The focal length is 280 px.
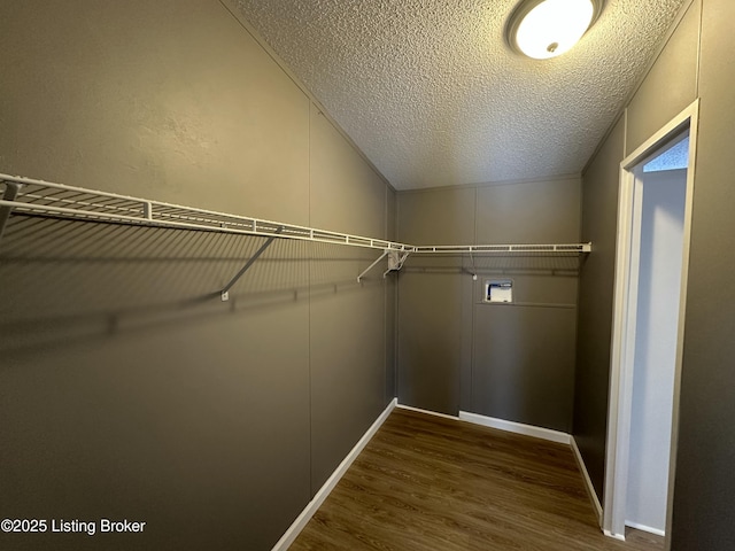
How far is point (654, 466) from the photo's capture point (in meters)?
1.58

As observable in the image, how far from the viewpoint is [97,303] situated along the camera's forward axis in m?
0.74

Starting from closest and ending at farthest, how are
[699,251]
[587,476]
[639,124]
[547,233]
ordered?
1. [699,251]
2. [639,124]
3. [587,476]
4. [547,233]

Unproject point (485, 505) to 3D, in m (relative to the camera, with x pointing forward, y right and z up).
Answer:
(1.75, 0.74, -1.45)

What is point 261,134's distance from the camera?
1.24 m

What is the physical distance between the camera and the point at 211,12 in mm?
1013

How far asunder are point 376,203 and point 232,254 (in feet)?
5.03

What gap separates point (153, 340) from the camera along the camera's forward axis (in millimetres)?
874

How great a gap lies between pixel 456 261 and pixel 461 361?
3.16 feet

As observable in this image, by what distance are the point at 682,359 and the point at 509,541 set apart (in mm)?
1381

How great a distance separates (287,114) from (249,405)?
55.0 inches

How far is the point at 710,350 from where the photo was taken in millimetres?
759

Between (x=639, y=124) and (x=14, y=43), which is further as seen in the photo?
(x=639, y=124)

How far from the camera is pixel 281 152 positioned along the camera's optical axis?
1.36m

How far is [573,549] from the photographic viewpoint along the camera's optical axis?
1488 mm

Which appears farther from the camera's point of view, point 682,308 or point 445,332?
point 445,332

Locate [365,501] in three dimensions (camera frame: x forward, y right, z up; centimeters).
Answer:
(178, -1, -145)

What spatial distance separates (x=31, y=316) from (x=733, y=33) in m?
1.84

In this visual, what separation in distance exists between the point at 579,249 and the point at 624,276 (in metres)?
0.81

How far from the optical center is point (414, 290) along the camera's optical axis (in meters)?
2.82

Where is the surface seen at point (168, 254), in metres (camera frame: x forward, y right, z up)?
(0.91, -0.65, 0.07)

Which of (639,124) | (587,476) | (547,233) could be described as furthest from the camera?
(547,233)

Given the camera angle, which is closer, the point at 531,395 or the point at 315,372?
the point at 315,372
